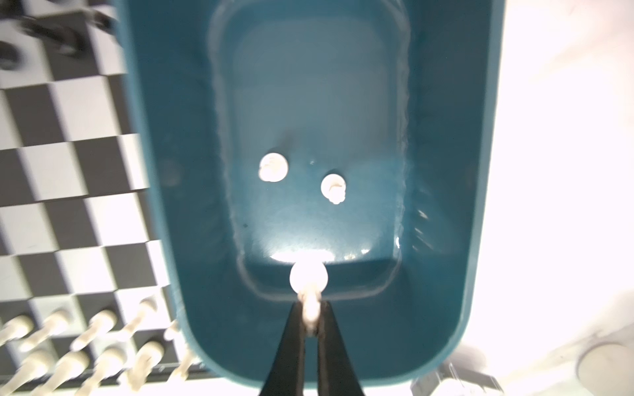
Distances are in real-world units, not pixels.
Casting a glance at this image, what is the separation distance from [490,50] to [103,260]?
26.9 cm

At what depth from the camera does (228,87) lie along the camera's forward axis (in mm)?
157

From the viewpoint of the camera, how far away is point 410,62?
149 mm

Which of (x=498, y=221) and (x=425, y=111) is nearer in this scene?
(x=425, y=111)

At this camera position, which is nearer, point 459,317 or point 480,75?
point 480,75

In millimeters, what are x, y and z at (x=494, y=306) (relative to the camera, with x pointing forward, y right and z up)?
(194, 163, -98)

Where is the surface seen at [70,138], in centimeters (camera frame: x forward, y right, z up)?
(15.1, -16.3, 3.1)

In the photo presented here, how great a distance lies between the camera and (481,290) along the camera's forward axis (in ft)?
0.627

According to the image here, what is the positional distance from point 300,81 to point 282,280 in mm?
149

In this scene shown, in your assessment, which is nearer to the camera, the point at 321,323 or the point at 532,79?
the point at 321,323

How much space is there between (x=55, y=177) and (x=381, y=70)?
240 millimetres

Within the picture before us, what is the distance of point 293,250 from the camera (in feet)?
0.601

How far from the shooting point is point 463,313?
120 mm

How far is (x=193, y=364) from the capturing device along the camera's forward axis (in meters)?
0.189

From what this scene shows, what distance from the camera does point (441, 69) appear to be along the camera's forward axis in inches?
4.90

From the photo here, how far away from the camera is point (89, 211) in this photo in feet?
0.529

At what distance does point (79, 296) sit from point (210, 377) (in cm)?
12.1
